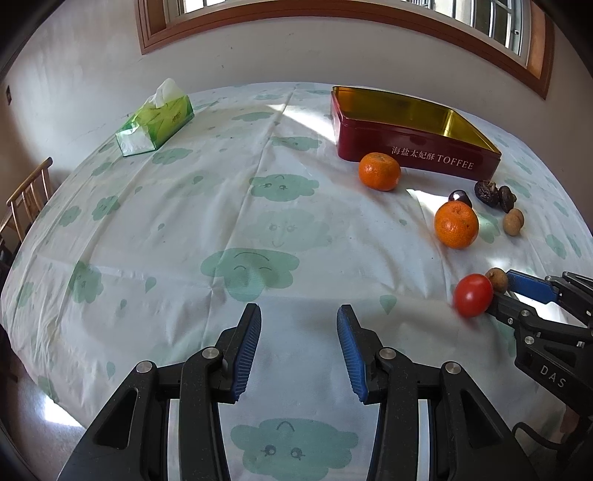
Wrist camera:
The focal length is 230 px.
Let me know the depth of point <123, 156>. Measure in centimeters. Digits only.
30.0
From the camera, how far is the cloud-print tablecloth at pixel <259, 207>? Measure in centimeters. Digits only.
19.7
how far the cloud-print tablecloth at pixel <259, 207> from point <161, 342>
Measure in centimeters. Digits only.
13.7
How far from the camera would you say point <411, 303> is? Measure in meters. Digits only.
0.139
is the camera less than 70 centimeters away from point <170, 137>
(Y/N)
Y
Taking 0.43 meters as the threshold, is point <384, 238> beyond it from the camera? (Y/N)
N
